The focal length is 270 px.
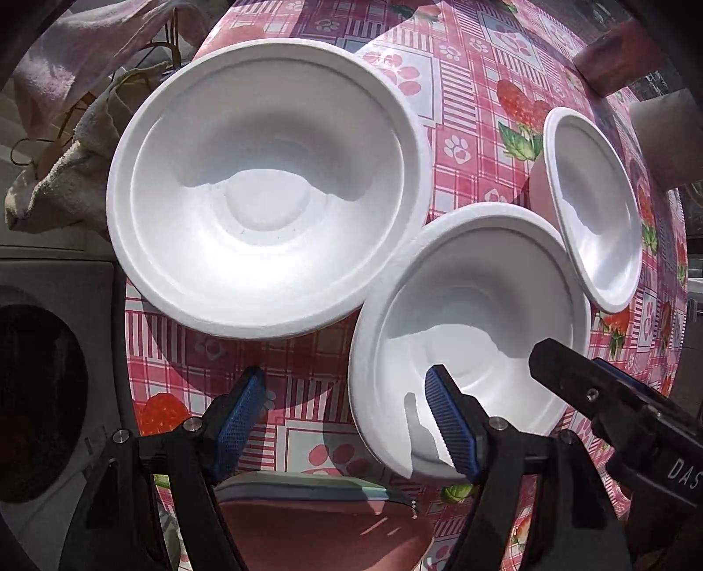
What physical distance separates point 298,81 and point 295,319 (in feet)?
0.35

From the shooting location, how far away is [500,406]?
0.13m

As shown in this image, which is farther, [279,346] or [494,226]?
[279,346]

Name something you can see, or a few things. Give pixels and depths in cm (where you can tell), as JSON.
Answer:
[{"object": "pink tumbler", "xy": [615, 57]}, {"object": "white mug", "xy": [668, 140]}, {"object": "small bowl", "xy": [592, 206]}, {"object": "large bowl", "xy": [268, 185], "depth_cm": 12.3}, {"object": "washing machine door", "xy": [39, 395]}]

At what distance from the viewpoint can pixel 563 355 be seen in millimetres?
87

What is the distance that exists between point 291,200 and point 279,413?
11.1cm

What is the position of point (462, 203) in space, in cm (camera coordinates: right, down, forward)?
(6.5, -5.4, 13.4)

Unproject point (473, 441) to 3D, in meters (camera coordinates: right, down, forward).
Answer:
(0.038, 0.043, 0.066)

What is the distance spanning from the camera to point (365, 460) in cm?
14.3

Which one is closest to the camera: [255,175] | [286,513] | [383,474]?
[286,513]

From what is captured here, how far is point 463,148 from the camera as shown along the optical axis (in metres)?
0.13

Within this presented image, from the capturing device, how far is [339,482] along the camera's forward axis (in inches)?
4.72

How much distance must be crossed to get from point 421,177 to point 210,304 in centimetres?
9.0

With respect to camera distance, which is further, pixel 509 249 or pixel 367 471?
pixel 367 471

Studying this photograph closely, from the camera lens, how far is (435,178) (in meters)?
0.13

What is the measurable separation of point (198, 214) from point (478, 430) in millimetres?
151

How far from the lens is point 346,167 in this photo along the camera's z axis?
12.4cm

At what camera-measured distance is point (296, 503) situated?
3.82 inches
